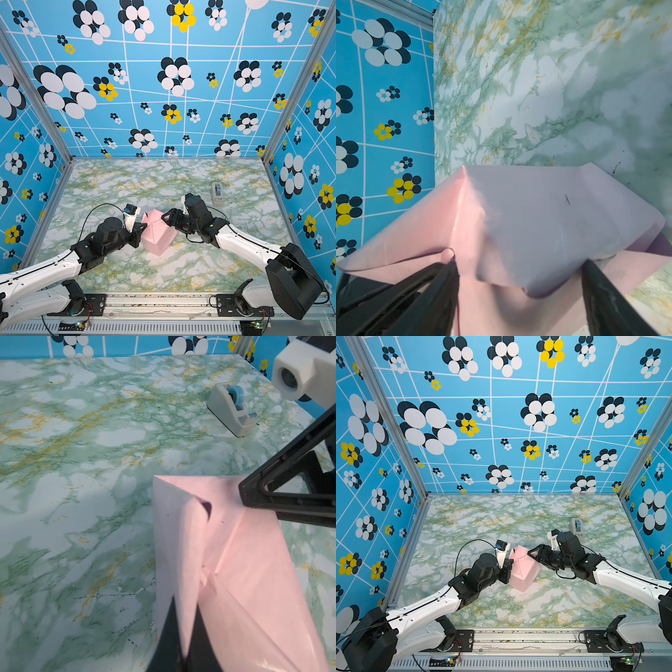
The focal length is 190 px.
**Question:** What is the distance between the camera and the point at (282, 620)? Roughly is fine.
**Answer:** 0.10m

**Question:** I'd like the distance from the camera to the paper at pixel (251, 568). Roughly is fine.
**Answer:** 0.11m

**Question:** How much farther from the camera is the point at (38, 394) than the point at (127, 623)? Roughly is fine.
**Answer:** 0.13m

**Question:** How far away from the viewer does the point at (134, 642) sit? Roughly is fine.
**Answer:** 0.20m

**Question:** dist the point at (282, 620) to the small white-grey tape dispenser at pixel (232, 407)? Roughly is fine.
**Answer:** 0.38m

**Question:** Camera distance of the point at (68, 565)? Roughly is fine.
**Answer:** 0.22m

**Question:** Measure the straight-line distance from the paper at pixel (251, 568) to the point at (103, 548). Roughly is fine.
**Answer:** 0.17m

